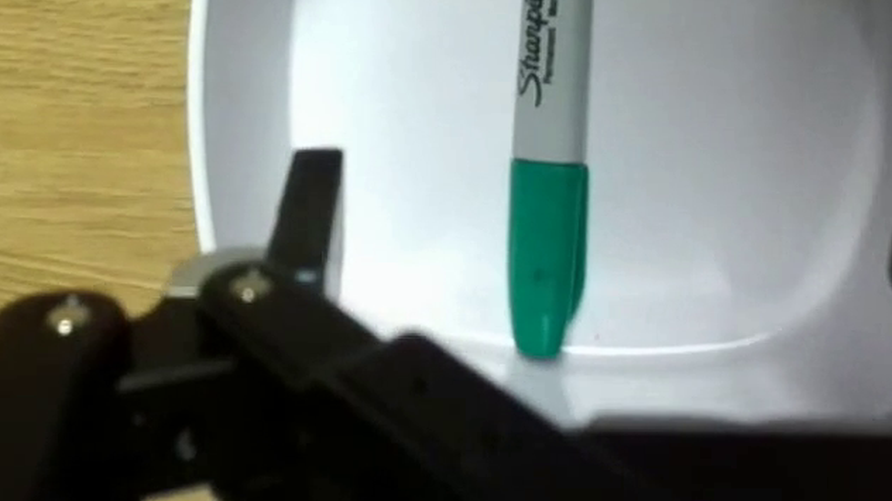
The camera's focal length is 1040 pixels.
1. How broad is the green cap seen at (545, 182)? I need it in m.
0.022
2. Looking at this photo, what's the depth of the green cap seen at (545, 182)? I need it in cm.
29.0
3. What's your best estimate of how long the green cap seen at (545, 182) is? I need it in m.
0.055
